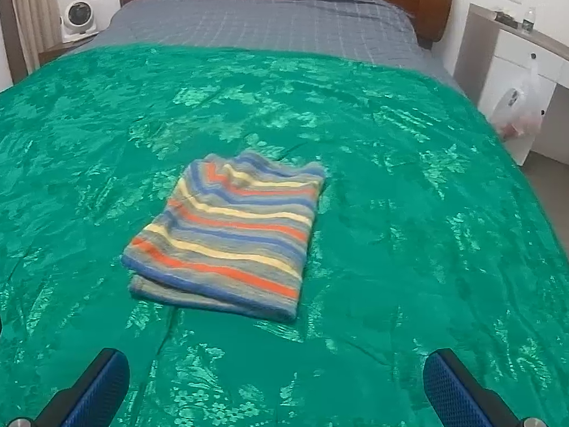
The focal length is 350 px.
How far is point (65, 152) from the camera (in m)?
0.561
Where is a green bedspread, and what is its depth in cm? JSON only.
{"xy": [383, 213], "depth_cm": 48.0}
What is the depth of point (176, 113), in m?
0.666
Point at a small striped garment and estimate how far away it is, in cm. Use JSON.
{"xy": [232, 233], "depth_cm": 39.9}
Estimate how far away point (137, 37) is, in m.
1.177
